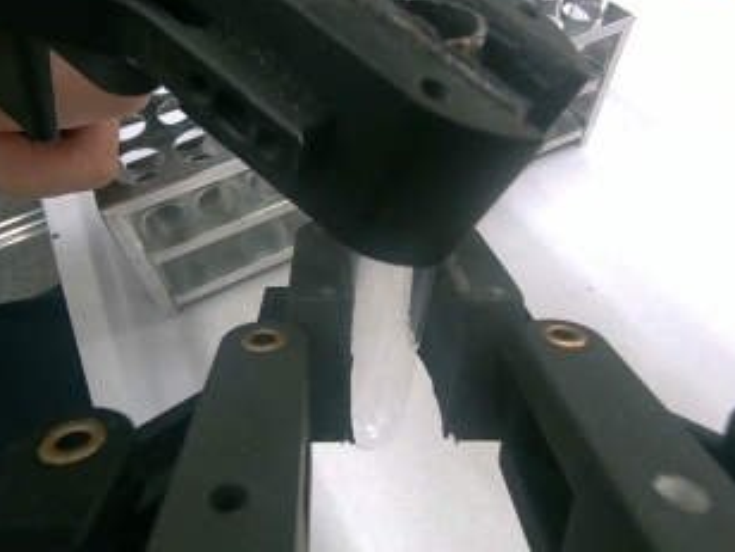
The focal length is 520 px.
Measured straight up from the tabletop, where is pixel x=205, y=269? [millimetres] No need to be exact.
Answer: 17 mm
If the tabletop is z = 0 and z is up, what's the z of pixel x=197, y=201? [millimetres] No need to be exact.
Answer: 44 mm
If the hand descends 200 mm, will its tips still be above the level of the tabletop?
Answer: no
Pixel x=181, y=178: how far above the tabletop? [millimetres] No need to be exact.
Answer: 72 mm
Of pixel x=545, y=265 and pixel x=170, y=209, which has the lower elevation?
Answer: pixel x=545, y=265
